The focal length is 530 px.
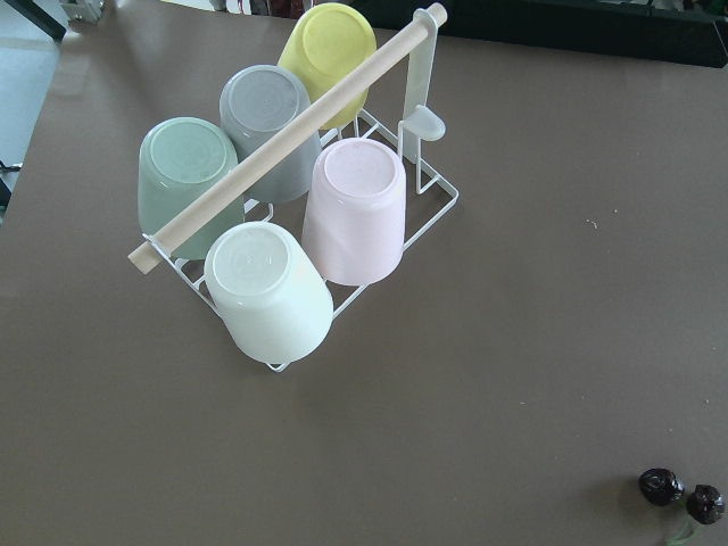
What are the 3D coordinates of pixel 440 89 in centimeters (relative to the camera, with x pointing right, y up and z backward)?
(7.6, 18.7, -53.0)

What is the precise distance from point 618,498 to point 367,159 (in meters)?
0.331

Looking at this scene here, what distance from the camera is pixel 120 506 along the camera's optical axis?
409 mm

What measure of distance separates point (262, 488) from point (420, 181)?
28.5 cm

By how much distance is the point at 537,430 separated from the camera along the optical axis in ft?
1.418

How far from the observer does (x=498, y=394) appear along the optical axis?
1.445 feet

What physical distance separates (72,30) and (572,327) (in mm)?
569

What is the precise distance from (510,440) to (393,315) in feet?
0.458

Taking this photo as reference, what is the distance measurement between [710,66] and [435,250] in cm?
36.1

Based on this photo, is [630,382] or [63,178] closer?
[630,382]

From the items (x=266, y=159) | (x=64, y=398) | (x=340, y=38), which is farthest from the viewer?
(x=64, y=398)

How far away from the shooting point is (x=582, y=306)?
1.524 ft

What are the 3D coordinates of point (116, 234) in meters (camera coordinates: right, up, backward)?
(-0.223, 0.037, -0.477)

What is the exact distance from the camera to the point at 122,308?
456 mm

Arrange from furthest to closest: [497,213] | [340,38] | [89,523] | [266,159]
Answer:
[497,213]
[89,523]
[340,38]
[266,159]

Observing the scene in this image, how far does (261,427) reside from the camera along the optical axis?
0.429 meters

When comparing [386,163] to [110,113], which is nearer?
[386,163]

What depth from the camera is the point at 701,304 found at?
1.532 ft

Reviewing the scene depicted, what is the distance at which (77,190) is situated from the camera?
48.9 cm

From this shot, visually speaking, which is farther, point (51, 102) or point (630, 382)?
point (51, 102)

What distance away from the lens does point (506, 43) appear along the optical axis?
0.548m

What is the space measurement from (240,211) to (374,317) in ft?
0.500

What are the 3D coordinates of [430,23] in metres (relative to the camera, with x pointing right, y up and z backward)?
(0.042, 0.160, -0.334)
